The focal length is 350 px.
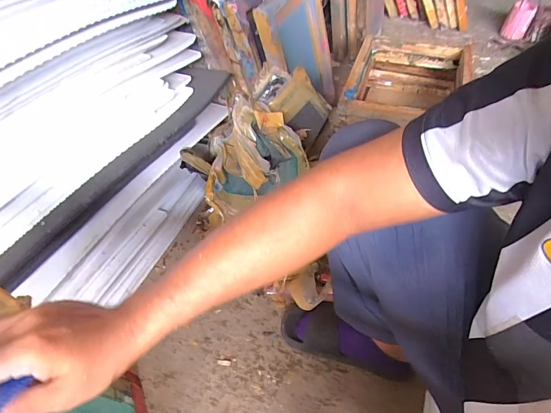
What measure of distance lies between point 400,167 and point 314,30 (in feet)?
3.10

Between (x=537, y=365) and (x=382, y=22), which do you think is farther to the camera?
(x=382, y=22)

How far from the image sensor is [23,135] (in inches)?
29.20

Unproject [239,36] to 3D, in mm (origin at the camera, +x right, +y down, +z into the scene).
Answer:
(-93, -434, 896)

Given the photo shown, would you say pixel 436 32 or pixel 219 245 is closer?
pixel 219 245

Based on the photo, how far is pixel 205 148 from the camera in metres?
1.00

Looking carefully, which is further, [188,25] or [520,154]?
[188,25]

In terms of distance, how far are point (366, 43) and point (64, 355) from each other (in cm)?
115.9

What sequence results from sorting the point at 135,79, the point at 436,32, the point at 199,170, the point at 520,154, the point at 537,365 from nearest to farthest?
the point at 520,154 → the point at 537,365 → the point at 135,79 → the point at 199,170 → the point at 436,32

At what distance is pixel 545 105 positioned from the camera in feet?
0.76

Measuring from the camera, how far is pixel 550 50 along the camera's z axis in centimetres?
26.0

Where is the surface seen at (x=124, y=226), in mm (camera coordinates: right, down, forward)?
(-354, 46, 820)

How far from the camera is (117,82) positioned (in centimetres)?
72.6

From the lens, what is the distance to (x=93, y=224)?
27.39 inches

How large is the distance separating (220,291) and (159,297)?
5.7 centimetres

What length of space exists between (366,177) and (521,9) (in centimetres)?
149.5

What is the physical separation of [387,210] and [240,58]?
755 mm

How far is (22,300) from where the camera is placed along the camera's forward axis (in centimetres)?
42.6

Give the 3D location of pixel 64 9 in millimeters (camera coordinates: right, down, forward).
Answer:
(-350, -327, 580)

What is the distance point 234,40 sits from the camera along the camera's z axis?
35.86 inches

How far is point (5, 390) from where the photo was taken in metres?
0.26

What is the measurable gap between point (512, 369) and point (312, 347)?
0.44m

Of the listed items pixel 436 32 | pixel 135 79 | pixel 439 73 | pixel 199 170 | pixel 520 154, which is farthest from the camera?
pixel 436 32
